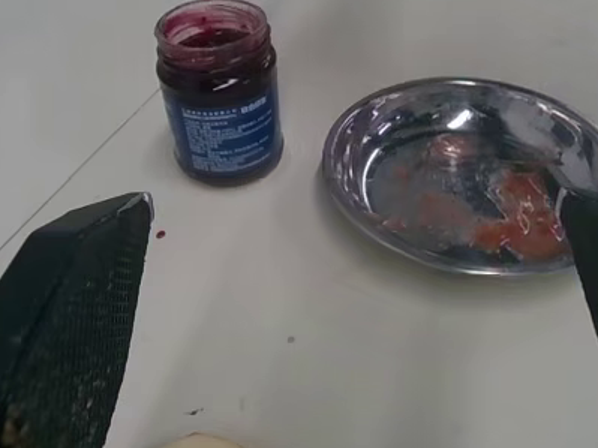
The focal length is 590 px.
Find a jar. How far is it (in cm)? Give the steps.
Location: (216, 53)
Opposite edges: (163, 96), (276, 86)
Span in pixels = sqrt((276 - 163)^2 + (96 - 86)^2) = 113 px
Actual span ≈ 5.4 cm
Depth = focal length * actual span / span in pixels = 590 * 5.4 / 113 = 28.2 cm
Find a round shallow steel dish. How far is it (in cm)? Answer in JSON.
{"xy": [420, 158], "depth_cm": 30.9}
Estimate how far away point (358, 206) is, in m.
0.269
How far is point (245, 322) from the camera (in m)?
0.241
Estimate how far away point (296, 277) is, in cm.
25.8
